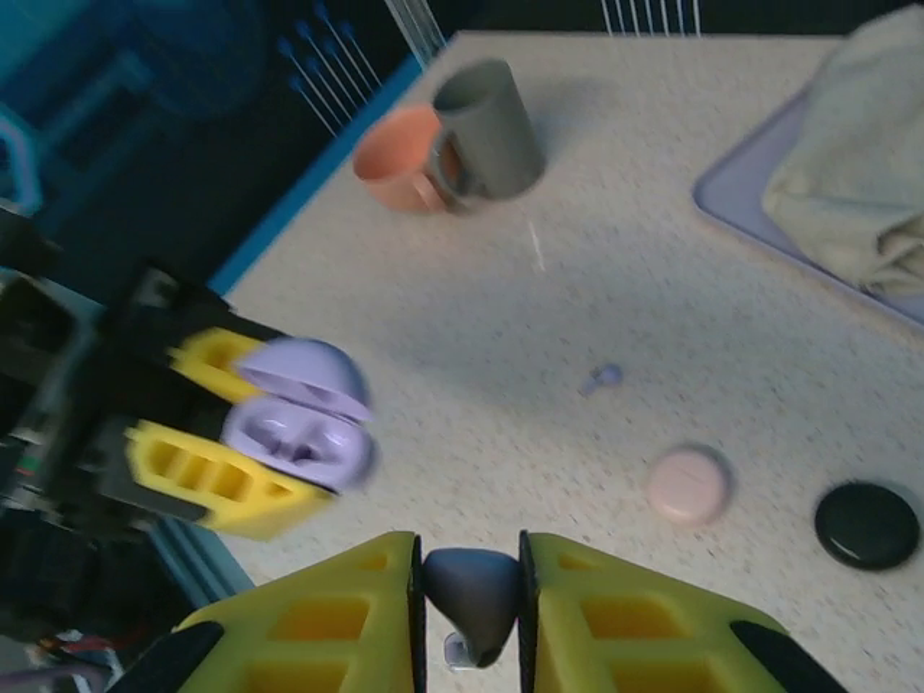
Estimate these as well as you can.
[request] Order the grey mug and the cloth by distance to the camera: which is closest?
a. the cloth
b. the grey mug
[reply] a
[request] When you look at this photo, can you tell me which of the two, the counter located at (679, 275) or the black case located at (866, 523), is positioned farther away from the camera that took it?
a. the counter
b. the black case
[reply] a
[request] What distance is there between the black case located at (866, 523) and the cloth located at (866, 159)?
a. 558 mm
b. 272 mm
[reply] b
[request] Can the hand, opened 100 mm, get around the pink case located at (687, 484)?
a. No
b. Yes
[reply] b
